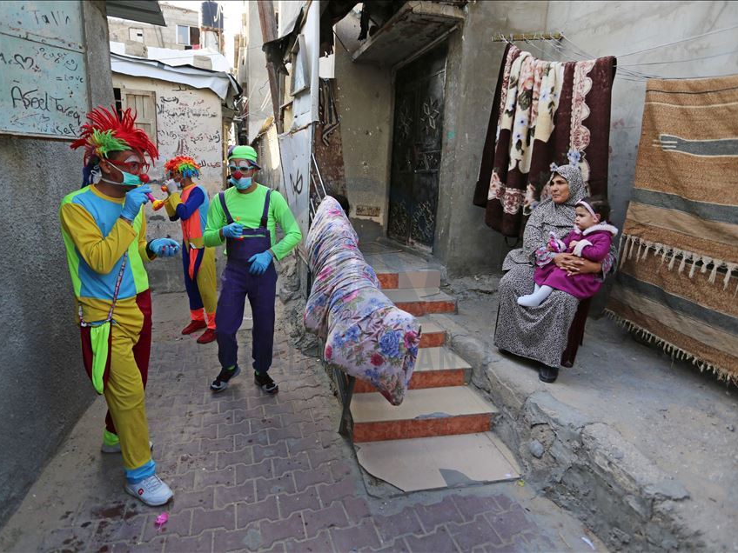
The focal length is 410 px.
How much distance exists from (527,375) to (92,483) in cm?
303

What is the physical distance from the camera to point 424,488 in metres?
2.65

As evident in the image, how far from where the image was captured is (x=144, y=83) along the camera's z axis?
20.1 feet

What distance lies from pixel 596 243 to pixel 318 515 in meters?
2.62

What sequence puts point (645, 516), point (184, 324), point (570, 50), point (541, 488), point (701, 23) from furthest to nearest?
point (184, 324), point (570, 50), point (701, 23), point (541, 488), point (645, 516)

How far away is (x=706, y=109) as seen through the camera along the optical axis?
292 cm

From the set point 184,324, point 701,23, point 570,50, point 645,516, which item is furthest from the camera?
point 184,324

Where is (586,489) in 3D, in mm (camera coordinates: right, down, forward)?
(1250, 1228, 2439)

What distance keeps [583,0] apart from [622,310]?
3054mm

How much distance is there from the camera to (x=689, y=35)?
3.29 metres

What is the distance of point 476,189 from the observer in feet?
14.8

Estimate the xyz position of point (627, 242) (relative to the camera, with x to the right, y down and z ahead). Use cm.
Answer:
(214, -29, 352)

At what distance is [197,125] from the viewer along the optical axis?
255 inches

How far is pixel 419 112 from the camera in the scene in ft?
18.2

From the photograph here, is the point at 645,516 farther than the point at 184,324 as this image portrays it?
No

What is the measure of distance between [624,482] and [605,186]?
2.41 m

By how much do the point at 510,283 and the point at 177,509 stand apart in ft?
9.03

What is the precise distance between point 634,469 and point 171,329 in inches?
187

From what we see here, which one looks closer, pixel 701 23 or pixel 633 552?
pixel 633 552

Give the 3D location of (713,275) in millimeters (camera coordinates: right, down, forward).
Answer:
(2314, -9, 2877)

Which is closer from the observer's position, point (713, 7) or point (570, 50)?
point (713, 7)

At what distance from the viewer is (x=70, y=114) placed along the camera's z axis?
246 centimetres

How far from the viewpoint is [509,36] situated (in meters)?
4.50
